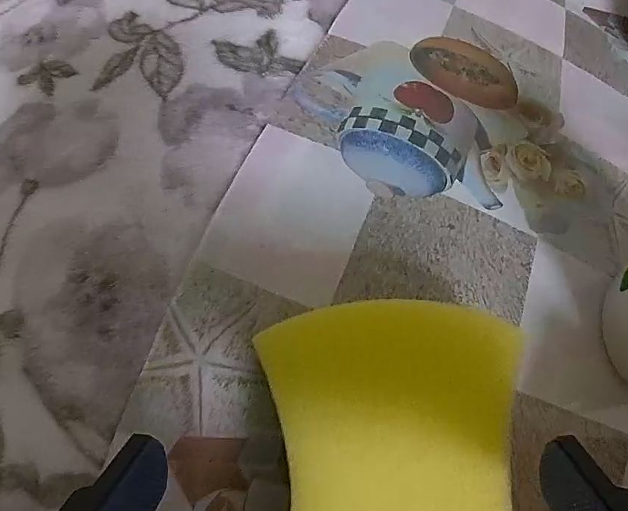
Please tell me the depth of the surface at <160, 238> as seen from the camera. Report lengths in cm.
Maybe 15.4 centimeters.
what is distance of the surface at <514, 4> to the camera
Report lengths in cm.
Estimated at 22.4 centimeters.
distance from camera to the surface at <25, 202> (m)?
It's 0.156 meters away.
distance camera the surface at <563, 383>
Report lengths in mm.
Its depth is about 145 millimeters.
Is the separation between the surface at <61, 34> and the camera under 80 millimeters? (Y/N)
N
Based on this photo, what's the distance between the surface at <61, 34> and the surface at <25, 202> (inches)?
That's roughly 4.0 inches.
